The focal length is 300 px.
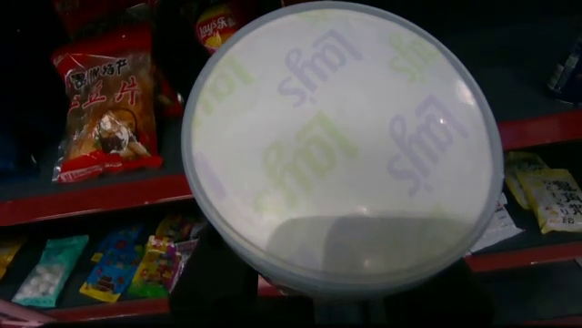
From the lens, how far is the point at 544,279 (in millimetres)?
1039

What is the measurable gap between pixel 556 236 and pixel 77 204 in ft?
3.34

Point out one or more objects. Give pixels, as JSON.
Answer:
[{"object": "white translucent lid", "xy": [341, 147]}]

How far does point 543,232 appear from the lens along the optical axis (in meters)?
0.72

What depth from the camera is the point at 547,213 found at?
2.399 ft

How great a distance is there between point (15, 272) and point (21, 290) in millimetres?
214

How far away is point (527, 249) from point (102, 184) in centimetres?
91.3

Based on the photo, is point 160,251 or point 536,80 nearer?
point 536,80

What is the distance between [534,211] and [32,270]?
1.59 metres

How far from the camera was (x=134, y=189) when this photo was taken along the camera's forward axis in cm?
45.8

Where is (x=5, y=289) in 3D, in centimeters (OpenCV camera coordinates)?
(-100.7, 41.5, 103.0)

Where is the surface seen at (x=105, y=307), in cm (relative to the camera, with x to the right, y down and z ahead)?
(-51.1, 37.3, 79.9)

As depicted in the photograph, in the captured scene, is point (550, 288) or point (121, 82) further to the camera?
point (550, 288)

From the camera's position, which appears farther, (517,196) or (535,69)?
(517,196)

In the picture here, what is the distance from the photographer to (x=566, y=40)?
54.0 centimetres

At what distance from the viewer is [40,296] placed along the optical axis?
0.89m

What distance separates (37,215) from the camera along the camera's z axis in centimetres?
48.5

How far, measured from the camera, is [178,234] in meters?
0.86
